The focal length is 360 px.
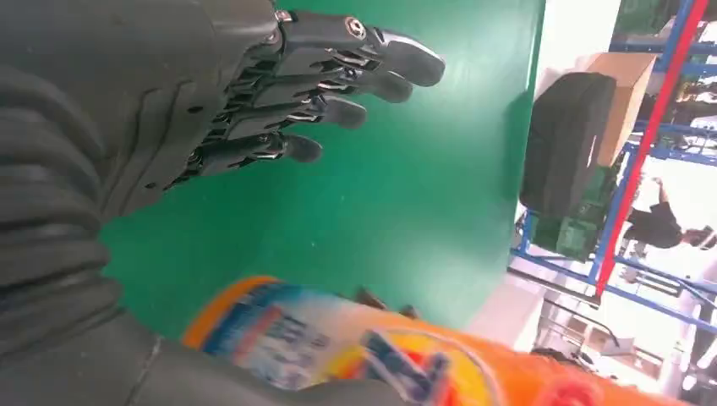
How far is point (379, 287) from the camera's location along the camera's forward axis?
461 mm

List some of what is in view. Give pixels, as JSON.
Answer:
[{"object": "bottle", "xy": [354, 347]}]

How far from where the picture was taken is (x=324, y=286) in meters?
0.373

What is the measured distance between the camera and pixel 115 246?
0.210 m
